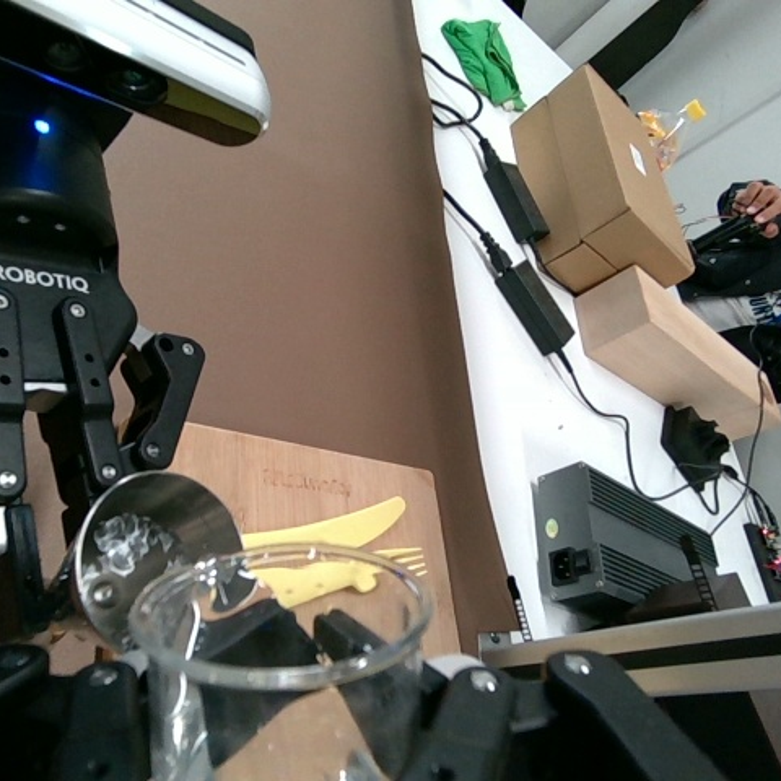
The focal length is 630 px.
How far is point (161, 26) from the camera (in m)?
0.174
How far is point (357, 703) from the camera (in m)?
0.107
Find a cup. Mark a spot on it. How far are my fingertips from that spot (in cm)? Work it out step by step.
Where the fingertips would meet: at (312, 622), depth ≈ 16.4 cm
Cup: at (282, 650), depth ≈ 14.2 cm
Ahead = object depth − fingertip depth = 14.2 − 16.4 = -2.2 cm
Right of the fingertips ≈ -0.5 cm
Down from the fingertips ≈ -0.2 cm
Total distance = √(ahead² + right² + down²) = √((-2.2)² + (-0.5)² + (-0.2)²) = 2.3 cm
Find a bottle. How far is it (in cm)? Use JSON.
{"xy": [666, 126], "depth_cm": 99.0}
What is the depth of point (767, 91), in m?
2.085
